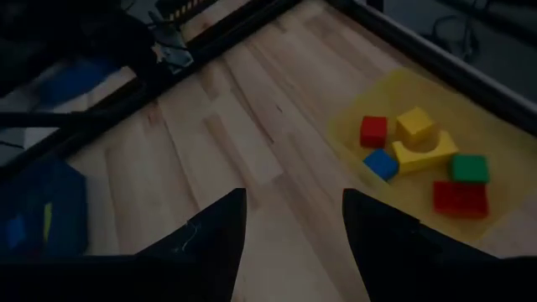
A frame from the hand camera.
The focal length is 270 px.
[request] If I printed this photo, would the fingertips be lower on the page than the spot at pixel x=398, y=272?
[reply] No.
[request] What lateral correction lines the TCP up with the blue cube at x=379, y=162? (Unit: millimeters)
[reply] About 117 mm right, I think.
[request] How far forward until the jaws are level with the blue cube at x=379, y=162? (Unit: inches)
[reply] Approx. 7.9 in.
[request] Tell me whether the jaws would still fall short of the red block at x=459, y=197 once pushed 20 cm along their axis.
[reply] no
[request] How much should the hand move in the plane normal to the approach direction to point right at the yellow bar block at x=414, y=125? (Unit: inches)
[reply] The gripper should go 6.4 in right and 1.1 in down.
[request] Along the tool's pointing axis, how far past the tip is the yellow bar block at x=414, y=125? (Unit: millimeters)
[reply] Roughly 221 mm ahead of the tips.
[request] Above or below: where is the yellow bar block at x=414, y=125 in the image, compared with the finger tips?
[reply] In the image, the yellow bar block at x=414, y=125 is above the finger tips.
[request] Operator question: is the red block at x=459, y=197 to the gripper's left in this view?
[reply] no
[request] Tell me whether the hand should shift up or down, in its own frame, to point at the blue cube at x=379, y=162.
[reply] To aim directly at the blue cube at x=379, y=162, the end effector must shift, in its own frame, down.
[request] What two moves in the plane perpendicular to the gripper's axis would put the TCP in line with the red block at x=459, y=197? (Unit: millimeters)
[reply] The alignment correction needed for the red block at x=459, y=197 in the tool frame is 186 mm right and 88 mm down.
